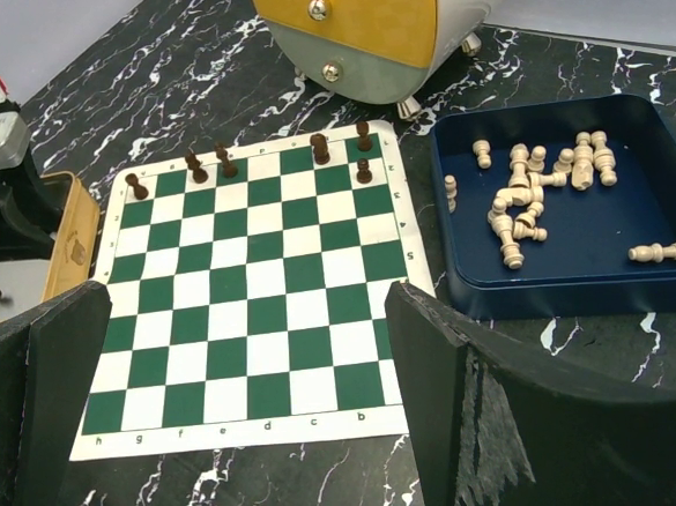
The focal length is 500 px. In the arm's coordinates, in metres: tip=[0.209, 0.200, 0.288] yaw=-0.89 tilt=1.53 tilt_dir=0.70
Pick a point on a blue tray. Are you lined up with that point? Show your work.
Blue tray: at (577, 280)
Spot straight below the gripper: (352, 480)
Error right in the image ≈ 0.179 m
Error up in the image ≈ 0.110 m
Image right, in the arm's axes = (cos(yaw), sin(yaw)) = (cos(-0.89), sin(-0.89)) = (0.629, -0.777)
Image up, in the arm's axes = (-sin(yaw), cos(yaw)) = (0.777, 0.629)
Move = error right * image right + error up * image up = 0.179 * (0.629, -0.777) + 0.110 * (0.777, 0.629) = (0.198, -0.070) m
Goal = tip + move = (0.209, 0.200) + (0.198, -0.070) = (0.407, 0.130) m
Length of the move = sqrt(0.198^2 + (-0.070)^2) = 0.210 m
Lined up (within 0.02 m)? 0.210 >= 0.02, so no
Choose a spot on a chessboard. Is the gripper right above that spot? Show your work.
Chessboard: at (260, 243)
Spot straight below the gripper: (352, 480)
Error right in the image ≈ -0.067 m
Error up in the image ≈ 0.221 m
Image right, in the arm's axes = (cos(yaw), sin(yaw)) = (cos(-0.89), sin(-0.89)) = (0.629, -0.777)
Image up, in the arm's axes = (-sin(yaw), cos(yaw)) = (0.777, 0.629)
Move = error right * image right + error up * image up = -0.067 * (0.629, -0.777) + 0.221 * (0.777, 0.629) = (0.130, 0.191) m
Goal = tip + move = (0.209, 0.200) + (0.130, 0.191) = (0.339, 0.391) m
Length of the move = sqrt(0.130^2 + 0.191^2) = 0.231 m
Lined up (within 0.02 m)? 0.231 >= 0.02, so no
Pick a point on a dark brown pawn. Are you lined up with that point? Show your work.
Dark brown pawn: at (362, 162)
Spot straight below the gripper: (352, 480)
Error right in the image ≈ 0.044 m
Error up in the image ≈ 0.283 m
Image right, in the arm's axes = (cos(yaw), sin(yaw)) = (cos(-0.89), sin(-0.89)) = (0.629, -0.777)
Image up, in the arm's axes = (-sin(yaw), cos(yaw)) = (0.777, 0.629)
Move = error right * image right + error up * image up = 0.044 * (0.629, -0.777) + 0.283 * (0.777, 0.629) = (0.248, 0.144) m
Goal = tip + move = (0.209, 0.200) + (0.248, 0.144) = (0.457, 0.344) m
Length of the move = sqrt(0.248^2 + 0.144^2) = 0.287 m
Lined up (within 0.02 m)? 0.287 >= 0.02, so no
